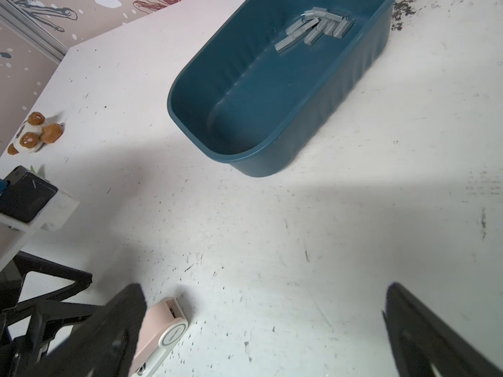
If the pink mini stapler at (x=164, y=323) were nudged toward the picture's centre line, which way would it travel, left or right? right
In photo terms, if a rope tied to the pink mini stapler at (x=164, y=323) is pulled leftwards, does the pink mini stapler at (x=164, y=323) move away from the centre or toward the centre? away from the centre
